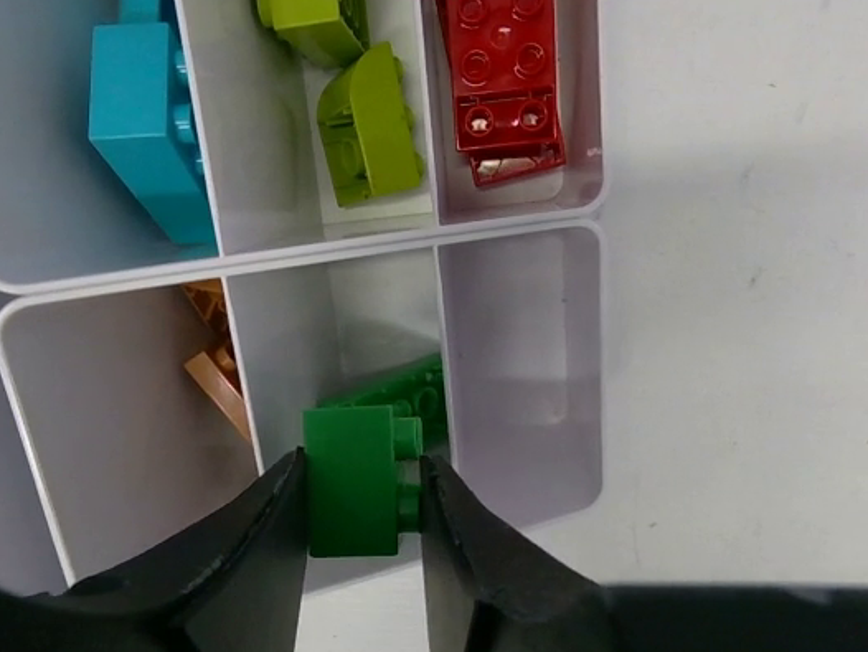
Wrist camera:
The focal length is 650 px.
### If the robot finishes with the turquoise lego near <141, 119> and moves on to the green lego near <365, 119>, is its sideways motion in the image to the left or right?
right

### In a left-to-right mirrored copy of this picture, which half holds the turquoise lego near <141, 119>: left or right?
right

